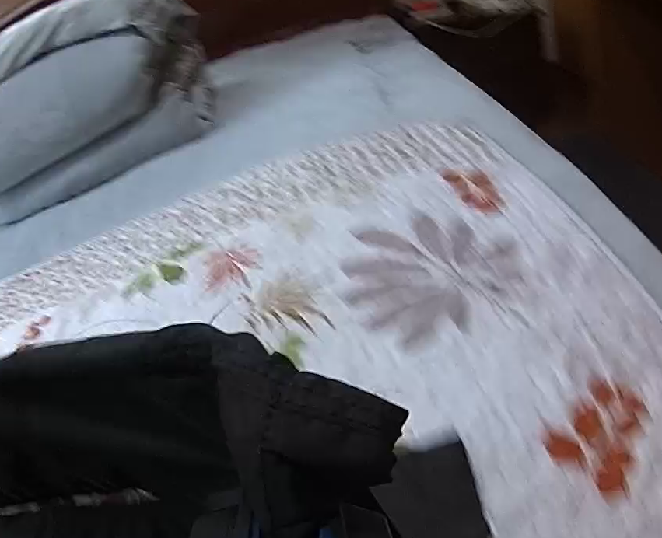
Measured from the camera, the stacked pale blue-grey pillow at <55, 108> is 84.4cm away.
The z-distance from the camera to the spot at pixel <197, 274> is 51.8cm.
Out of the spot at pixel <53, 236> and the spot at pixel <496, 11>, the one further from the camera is the spot at pixel <496, 11>.
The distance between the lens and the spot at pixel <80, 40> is 85.8cm.
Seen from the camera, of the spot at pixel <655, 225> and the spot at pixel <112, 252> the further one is the spot at pixel <655, 225>.
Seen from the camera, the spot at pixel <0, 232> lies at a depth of 99.7cm.
